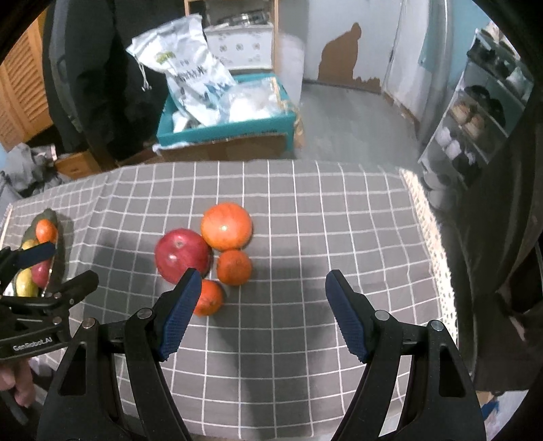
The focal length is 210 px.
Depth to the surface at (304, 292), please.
10.1 in.

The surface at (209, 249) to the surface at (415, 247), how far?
About 12.0 in.

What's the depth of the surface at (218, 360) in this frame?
Approximately 8.1 in.

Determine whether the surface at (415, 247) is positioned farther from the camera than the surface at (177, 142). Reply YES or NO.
NO

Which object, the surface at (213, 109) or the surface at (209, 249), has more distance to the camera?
The surface at (213, 109) sits farther back.

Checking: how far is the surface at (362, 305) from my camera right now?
Looks like 3.1 in.

